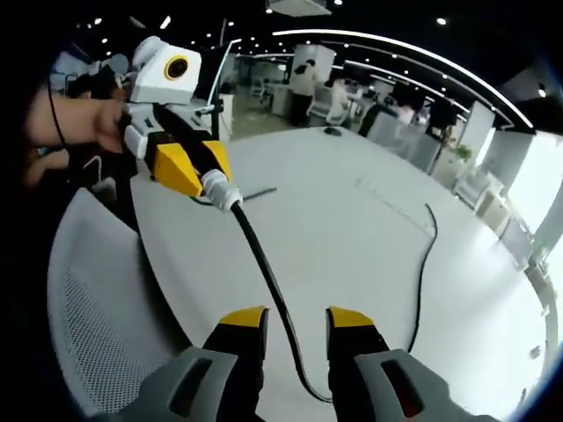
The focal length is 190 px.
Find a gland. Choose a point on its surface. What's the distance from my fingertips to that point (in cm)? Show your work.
Where the fingertips would meet: at (295, 303), depth: about 12.5 cm
Gland: at (221, 188), depth: about 11.4 cm
Forward = object depth - fingertip depth = 11.4 - 12.5 = -1.1 cm
Right of the fingertips: about -4.8 cm
Down from the fingertips: about -8.1 cm
Total distance = sqrt(forward^2 + right^2 + down^2) = sqrt((-1.1)^2 + (-4.8)^2 + (-8.1)^2) = 9.5 cm
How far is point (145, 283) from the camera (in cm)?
22.9
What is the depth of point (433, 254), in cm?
37.9
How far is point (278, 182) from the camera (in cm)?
48.3
